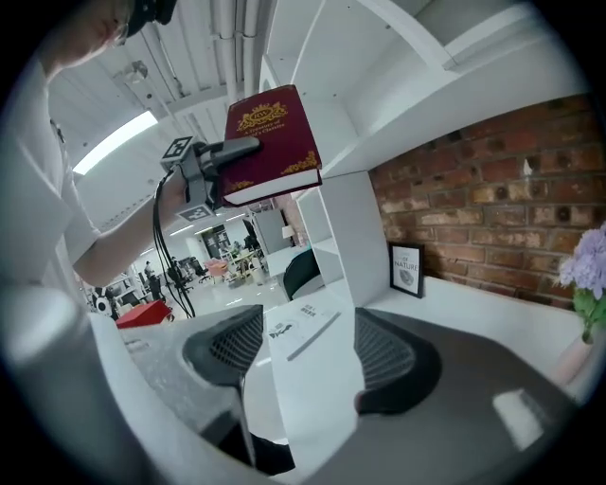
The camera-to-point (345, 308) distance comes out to 55.8 centimeters.
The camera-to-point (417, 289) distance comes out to 44.3 centimeters.
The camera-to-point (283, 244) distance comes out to 277.1 centimeters.
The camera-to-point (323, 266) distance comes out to 76.7 centimeters.
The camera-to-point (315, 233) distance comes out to 74.4 centimeters.
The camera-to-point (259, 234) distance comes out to 267.6 centimeters.
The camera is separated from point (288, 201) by 216.2 centimeters.
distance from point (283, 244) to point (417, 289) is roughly 248.6 centimeters
